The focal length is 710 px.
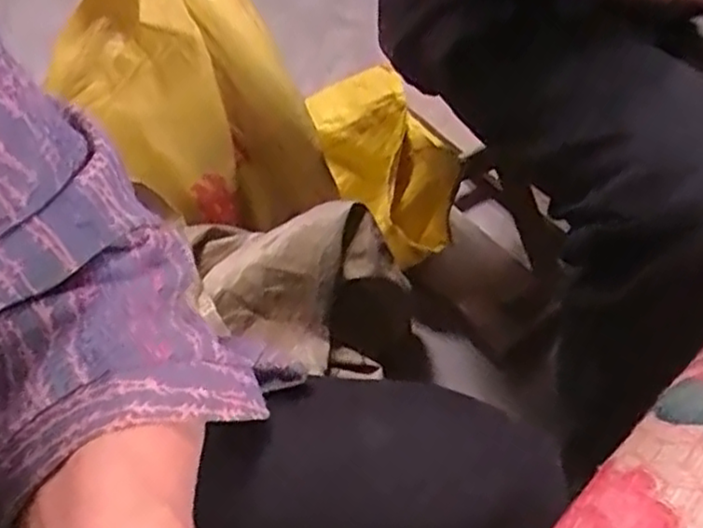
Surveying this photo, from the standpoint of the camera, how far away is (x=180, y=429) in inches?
9.80

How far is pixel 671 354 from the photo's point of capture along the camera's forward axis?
68.8 centimetres

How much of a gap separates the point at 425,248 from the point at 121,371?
2.210 feet

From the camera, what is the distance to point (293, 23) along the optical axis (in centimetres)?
130.7

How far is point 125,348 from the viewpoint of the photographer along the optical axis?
25.5 cm

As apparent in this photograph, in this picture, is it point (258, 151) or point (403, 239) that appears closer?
point (258, 151)

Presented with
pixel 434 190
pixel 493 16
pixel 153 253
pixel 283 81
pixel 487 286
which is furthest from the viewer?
pixel 487 286

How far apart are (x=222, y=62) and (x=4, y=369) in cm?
49.4

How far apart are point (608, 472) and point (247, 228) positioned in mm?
546

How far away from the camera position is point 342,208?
707mm

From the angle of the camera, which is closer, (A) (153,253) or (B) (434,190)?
(A) (153,253)

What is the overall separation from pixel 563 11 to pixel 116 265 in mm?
235

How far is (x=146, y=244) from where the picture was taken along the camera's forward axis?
302 mm

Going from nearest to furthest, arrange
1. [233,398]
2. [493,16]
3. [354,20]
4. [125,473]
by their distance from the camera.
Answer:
[125,473]
[233,398]
[493,16]
[354,20]

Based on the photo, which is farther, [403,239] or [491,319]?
[491,319]

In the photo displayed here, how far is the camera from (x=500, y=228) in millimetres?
1016

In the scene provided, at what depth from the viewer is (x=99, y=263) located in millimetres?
288

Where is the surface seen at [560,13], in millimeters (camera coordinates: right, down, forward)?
(101, -120, 344)

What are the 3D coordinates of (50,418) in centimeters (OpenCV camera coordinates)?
(-10.3, 5.3, 24.3)

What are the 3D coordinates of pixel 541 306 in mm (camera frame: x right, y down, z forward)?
(261, 58, 982)

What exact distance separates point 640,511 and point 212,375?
16.6cm

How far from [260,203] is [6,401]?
19.99 inches

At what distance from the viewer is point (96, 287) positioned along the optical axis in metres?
0.27
